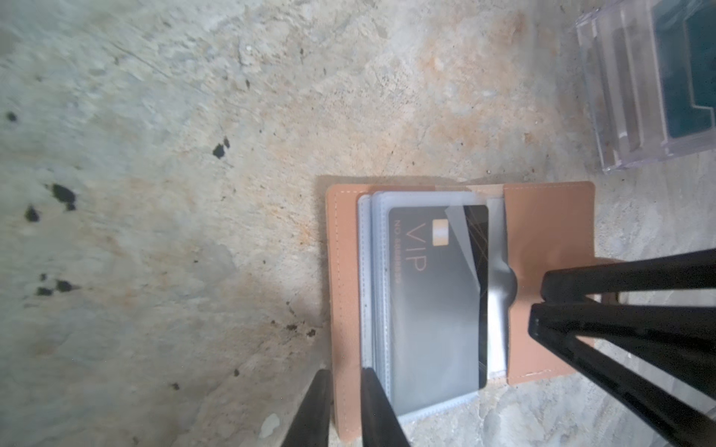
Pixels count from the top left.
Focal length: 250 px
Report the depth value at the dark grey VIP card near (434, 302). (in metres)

0.112 metres

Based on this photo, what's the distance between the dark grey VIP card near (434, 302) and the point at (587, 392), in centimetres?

18.7 centimetres

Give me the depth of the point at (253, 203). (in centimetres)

9.5 centimetres

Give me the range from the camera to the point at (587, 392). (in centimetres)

19.1 centimetres

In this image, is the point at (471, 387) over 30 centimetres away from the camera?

no

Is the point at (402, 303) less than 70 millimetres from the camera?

no

